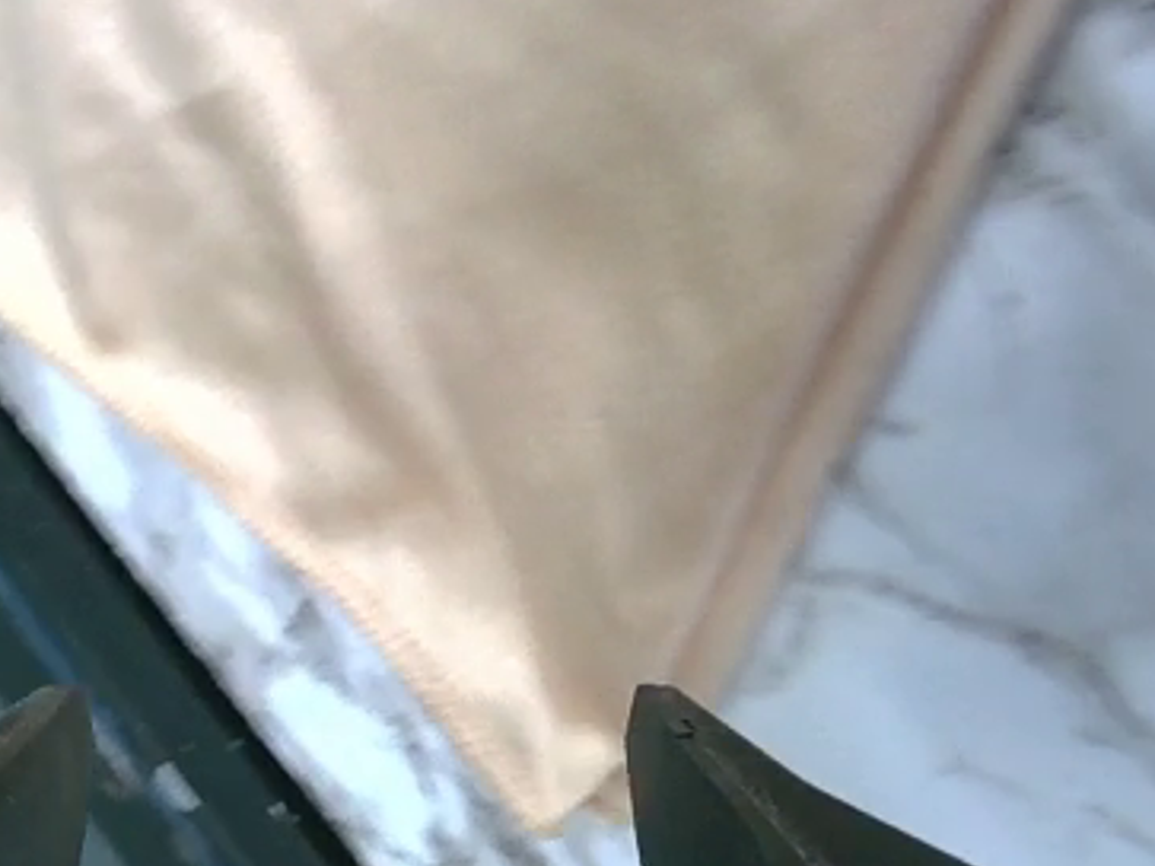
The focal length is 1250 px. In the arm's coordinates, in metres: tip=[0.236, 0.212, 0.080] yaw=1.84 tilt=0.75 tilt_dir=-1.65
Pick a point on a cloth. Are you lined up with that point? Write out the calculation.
Cloth: at (478, 160)
Where the gripper would land if it went straight down: (659, 478)
Gap right in the picture ≈ -0.034 m
Gap up in the picture ≈ 0.042 m
Picture right, in the arm's axes = (cos(yaw), sin(yaw)) = (cos(1.84), sin(1.84)) = (-0.266, 0.964)
Picture up, in the arm's axes = (-sin(yaw), cos(yaw)) = (-0.964, -0.266)
Move = gap right * picture right + gap up * picture up = -0.034 * (-0.266, 0.964) + 0.042 * (-0.964, -0.266) = (-0.031, -0.044) m
New position = tip + move = (0.236, 0.212) + (-0.031, -0.044) = (0.205, 0.168) m
Distance to move = sqrt((-0.031)^2 + (-0.044)^2) = 0.054 m
Lined up (within 0.02 m)? 0.054 >= 0.02, so no
